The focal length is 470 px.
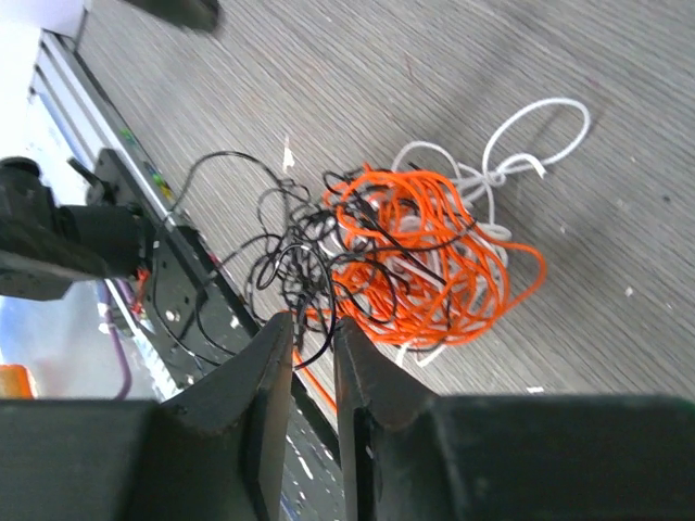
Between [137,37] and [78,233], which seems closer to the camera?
[78,233]

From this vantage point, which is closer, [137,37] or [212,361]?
[212,361]

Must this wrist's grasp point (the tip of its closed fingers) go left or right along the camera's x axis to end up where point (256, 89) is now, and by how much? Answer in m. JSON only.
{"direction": "left", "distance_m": 0.049}

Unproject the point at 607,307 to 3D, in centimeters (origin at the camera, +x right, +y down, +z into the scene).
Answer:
(10.4, 1.9, 19.4)

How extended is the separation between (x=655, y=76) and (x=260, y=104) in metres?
0.22

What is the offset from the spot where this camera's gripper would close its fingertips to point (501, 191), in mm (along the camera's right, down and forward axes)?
(81, -51, 68)

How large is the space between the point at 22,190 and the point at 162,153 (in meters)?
0.11

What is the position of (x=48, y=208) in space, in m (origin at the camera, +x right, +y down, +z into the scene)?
(-0.214, -0.037, 0.322)

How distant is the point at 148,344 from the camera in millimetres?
411

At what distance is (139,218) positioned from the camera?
38.4 centimetres

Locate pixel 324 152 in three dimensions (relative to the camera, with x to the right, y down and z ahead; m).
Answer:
(-0.014, -0.064, 0.279)

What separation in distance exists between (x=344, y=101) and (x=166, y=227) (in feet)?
0.64

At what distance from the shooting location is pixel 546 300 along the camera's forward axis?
0.681ft

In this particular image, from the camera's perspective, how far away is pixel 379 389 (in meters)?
0.08

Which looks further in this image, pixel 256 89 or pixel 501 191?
pixel 256 89

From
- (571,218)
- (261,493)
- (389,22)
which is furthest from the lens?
(389,22)

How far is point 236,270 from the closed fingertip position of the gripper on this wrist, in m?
0.20

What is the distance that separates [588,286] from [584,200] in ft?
0.12

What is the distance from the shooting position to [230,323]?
13.46 inches

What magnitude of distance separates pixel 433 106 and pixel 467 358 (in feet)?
0.41

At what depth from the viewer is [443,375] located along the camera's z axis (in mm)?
240

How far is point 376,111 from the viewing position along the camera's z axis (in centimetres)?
25.5

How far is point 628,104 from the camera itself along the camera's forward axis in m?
0.19

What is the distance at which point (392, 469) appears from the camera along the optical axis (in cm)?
4.9

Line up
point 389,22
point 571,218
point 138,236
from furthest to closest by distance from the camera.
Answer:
point 138,236
point 389,22
point 571,218

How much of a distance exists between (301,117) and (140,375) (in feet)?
0.95

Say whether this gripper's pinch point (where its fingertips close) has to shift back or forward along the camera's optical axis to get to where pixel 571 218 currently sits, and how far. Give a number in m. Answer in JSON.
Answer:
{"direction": "forward", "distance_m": 0.051}
